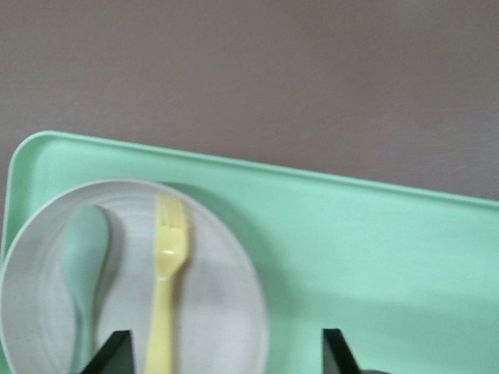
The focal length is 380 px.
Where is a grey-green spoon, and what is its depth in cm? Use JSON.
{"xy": [87, 230], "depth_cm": 26.4}
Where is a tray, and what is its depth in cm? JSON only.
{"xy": [439, 285], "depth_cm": 24.3}
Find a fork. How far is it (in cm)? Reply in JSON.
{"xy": [170, 218], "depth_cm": 26.0}
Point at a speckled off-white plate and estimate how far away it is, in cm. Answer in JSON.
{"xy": [221, 353], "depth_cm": 27.0}
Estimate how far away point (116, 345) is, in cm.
13.8
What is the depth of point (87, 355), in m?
0.282
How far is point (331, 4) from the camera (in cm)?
24.7
